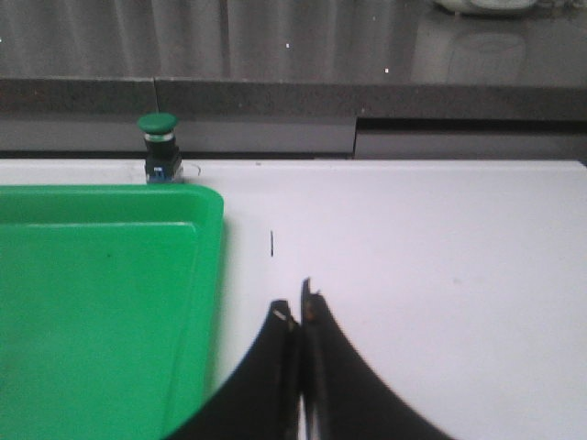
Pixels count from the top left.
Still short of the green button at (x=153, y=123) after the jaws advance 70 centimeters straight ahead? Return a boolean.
False
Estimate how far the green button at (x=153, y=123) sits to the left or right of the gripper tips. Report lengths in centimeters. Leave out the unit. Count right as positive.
-13.7
